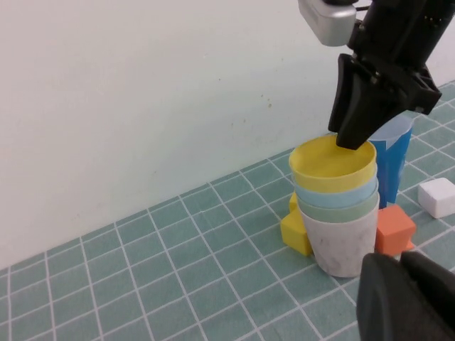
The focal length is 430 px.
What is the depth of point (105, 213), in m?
0.627
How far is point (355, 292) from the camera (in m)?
0.451
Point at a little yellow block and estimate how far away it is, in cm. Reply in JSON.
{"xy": [291, 206], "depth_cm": 53.0}
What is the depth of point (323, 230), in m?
0.420
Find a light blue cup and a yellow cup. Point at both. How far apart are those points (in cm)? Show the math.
Light blue cup: at (350, 198), depth ≈ 38.5 cm
Yellow cup: at (324, 167), depth ≈ 44.1 cm
Offset across the image ≈ 3.1 cm
Depth offset = 44.1 − 38.5 = 5.6 cm
Straight-line distance = √(offset across the image² + depth offset²) = √(3.1² + 5.6²) = 6.4 cm
